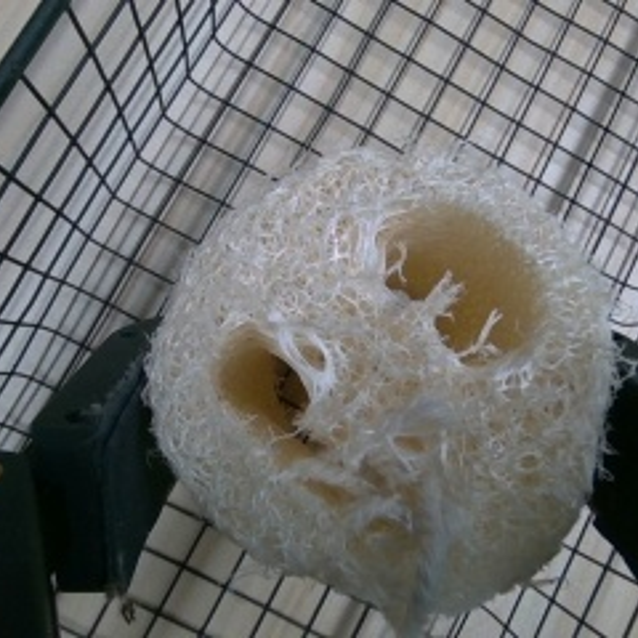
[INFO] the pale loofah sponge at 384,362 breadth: 0.055 meters
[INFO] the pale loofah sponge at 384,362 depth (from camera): 0.068 meters
